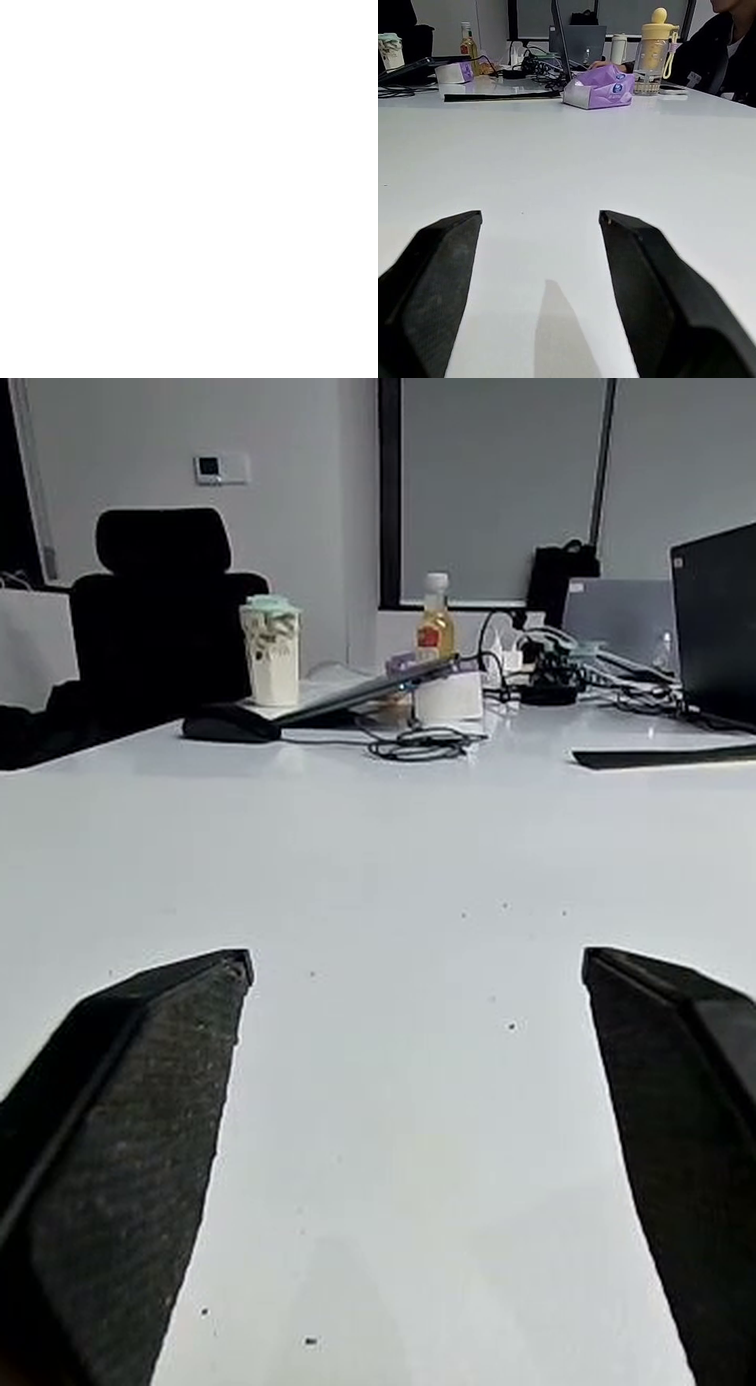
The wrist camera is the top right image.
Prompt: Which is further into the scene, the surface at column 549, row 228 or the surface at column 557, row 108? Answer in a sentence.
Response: The surface at column 557, row 108 lies farther out.

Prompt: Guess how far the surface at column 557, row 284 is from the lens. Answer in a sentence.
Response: The depth is 121 millimeters.

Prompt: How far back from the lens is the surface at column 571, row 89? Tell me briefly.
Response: 487 millimeters or so.

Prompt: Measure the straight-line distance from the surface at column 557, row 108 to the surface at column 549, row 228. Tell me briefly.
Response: 392 millimeters or so.

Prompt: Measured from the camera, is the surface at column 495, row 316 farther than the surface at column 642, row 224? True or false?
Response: true

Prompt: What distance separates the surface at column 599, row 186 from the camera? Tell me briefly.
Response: Roughly 214 millimeters from the viewpoint.

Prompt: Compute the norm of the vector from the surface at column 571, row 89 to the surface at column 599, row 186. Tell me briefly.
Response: Somewhere around 336 millimeters.

